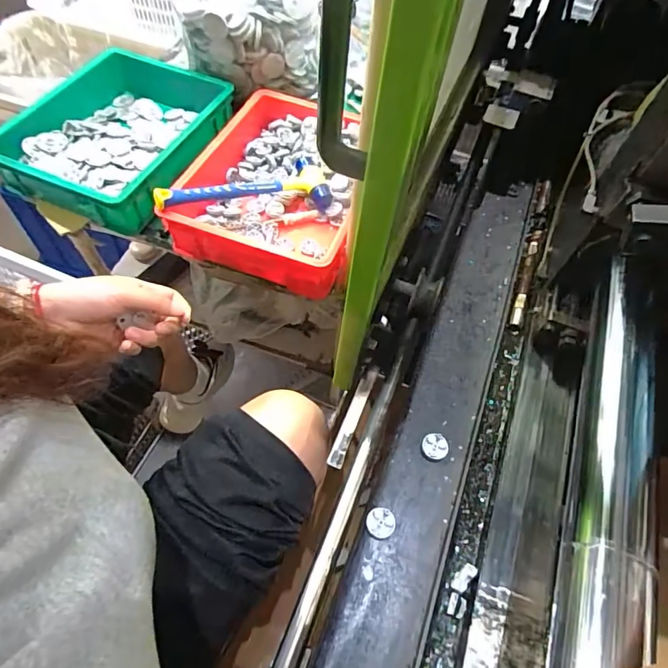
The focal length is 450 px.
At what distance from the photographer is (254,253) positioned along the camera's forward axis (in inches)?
24.50

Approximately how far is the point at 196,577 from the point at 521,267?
586mm

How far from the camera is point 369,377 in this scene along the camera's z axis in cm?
49.9

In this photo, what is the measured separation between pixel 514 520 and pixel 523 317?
27.1 centimetres

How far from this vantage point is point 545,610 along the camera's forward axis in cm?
42.8

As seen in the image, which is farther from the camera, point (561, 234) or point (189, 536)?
point (561, 234)

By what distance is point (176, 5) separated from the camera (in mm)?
1467

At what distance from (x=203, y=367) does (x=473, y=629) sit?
2.263 feet

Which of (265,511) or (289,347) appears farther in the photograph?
(289,347)

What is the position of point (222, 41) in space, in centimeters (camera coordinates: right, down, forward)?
(-18.8, -49.4, 76.4)

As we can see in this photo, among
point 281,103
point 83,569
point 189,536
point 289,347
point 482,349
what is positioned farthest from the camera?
point 289,347

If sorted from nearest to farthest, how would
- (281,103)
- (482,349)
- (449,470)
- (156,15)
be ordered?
(449,470), (482,349), (281,103), (156,15)

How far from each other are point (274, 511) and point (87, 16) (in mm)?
1729

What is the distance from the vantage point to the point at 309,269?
0.60 m

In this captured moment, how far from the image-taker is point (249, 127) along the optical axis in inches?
31.79

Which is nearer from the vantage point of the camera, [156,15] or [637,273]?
[637,273]

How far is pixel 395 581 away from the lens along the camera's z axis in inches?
17.86

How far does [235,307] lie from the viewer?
3.012 feet

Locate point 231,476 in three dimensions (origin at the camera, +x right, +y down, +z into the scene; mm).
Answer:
(-106, 146, 466)

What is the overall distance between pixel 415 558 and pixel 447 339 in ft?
0.91

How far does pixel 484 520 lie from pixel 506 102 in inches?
22.50

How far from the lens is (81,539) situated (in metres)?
0.23

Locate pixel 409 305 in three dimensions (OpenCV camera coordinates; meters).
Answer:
(0.087, -0.033, 0.524)
